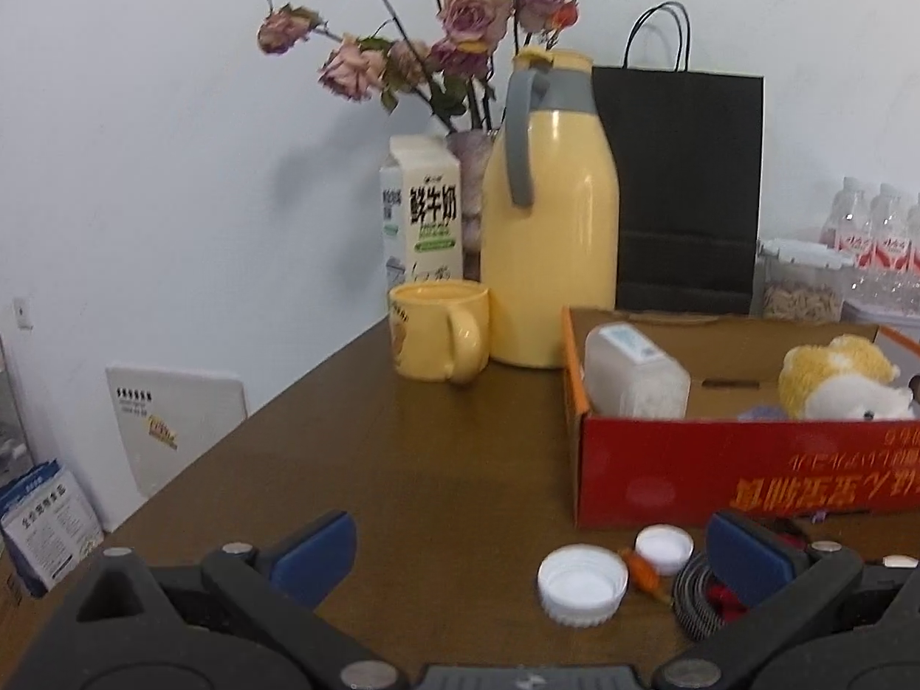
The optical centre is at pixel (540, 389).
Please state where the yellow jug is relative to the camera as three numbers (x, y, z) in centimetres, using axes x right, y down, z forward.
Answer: (1.6, -17.7, 47.8)
